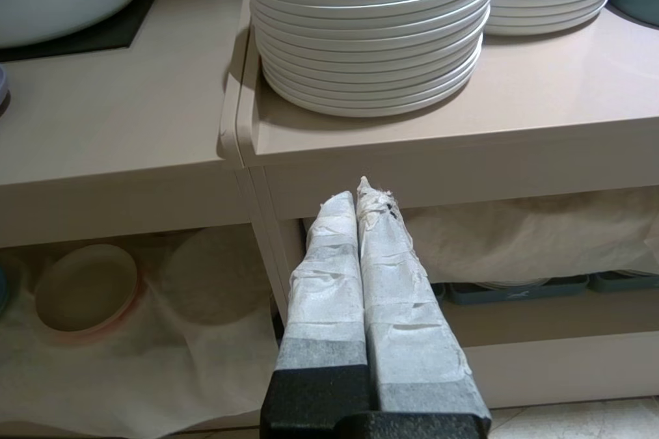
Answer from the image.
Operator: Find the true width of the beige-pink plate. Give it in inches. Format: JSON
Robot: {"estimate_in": 7.5}
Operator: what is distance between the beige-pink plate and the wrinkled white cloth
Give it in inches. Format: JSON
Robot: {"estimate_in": 7.0}
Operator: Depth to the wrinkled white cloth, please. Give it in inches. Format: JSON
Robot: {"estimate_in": 29.1}
